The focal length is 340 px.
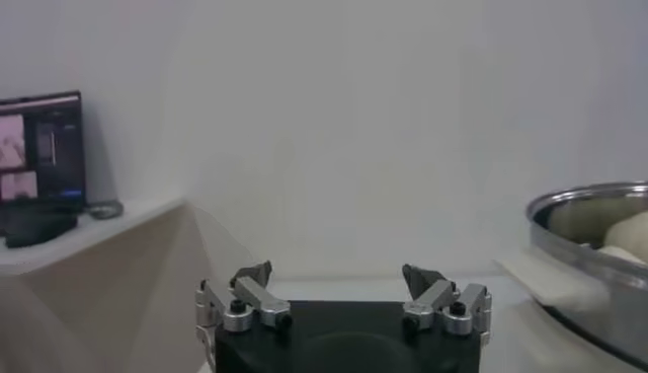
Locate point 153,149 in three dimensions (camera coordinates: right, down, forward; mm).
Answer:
(-387, -96, 753)

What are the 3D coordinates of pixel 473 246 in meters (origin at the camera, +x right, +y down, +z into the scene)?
(0.290, 0.106, 0.646)

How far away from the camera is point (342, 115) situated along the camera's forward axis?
654 millimetres

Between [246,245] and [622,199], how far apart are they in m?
0.642

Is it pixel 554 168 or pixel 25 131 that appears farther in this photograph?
pixel 25 131

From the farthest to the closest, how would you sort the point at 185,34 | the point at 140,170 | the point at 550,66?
the point at 140,170, the point at 185,34, the point at 550,66

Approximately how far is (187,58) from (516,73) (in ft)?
2.102

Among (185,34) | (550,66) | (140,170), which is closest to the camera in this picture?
(550,66)

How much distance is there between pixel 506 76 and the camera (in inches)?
23.00

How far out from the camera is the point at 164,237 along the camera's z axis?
0.786 m

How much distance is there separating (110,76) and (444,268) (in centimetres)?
83.3

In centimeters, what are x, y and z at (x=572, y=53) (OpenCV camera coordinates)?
(42.0, -23.4, 55.8)

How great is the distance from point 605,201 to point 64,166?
100.5 cm

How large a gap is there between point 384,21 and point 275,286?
564mm

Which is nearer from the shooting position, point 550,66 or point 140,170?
point 550,66

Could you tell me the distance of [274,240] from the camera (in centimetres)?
72.9

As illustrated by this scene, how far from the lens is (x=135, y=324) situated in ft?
2.785

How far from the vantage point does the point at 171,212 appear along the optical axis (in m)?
0.771

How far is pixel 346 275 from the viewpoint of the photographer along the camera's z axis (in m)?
0.707

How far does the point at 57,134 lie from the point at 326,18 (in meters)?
0.671

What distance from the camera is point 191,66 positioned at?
0.701 meters

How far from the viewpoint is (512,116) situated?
23.33 inches

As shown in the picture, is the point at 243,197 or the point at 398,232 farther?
the point at 243,197
